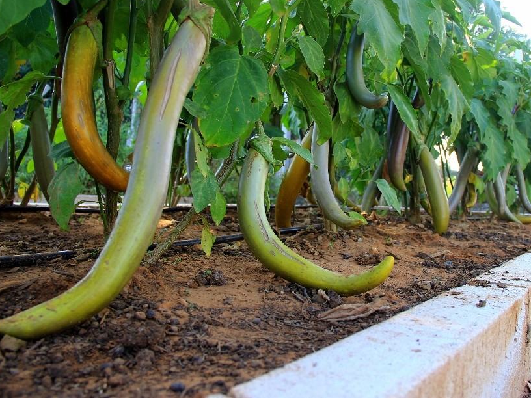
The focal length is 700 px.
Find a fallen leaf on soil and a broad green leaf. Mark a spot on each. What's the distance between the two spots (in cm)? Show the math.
Fallen leaf on soil: at (354, 310), depth ≈ 99.1 cm
Broad green leaf: at (230, 95), depth ≈ 97.1 cm
Offset across the image ≈ 35.1 cm
Depth offset = 99.1 - 97.1 = 2.0 cm
Distance = sqrt(offset across the image^2 + depth offset^2) = sqrt(35.1^2 + 2.0^2) = 35.2 cm
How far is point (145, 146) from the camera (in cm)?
80.2
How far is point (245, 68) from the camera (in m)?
1.007
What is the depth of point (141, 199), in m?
0.787
